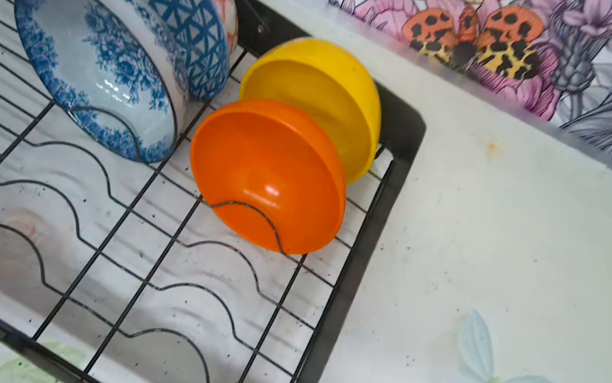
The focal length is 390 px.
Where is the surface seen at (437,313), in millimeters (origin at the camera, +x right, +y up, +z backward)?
(116, -104, -340)

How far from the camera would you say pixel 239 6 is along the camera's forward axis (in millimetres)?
330

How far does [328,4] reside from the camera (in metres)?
0.48

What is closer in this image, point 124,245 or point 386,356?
point 124,245

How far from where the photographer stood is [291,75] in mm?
285

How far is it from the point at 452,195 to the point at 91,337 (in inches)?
13.47

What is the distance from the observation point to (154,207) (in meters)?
0.29

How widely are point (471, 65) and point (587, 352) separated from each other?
31.4 centimetres

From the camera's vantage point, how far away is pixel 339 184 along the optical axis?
0.24 m

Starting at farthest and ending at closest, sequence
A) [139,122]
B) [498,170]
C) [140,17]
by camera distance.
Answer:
[498,170] > [139,122] > [140,17]

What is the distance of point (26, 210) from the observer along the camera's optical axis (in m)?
0.27

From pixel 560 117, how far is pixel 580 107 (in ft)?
0.07

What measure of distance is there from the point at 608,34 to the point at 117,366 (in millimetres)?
522

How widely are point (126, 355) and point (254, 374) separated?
0.301 ft

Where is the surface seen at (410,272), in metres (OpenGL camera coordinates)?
(0.093, -0.071, -0.349)

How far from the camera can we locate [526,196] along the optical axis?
0.43 metres

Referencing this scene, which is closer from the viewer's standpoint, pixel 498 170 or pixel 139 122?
pixel 139 122

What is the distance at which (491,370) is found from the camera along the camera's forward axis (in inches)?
13.13

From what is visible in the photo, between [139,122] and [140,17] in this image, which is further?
[139,122]

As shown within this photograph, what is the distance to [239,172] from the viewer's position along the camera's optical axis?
28.6 centimetres

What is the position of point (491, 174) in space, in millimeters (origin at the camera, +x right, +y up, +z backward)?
(192, 11, -426)

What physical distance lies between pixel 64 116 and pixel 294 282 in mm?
218

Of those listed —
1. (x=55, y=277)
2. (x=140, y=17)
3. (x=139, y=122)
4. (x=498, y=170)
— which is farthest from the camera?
(x=498, y=170)
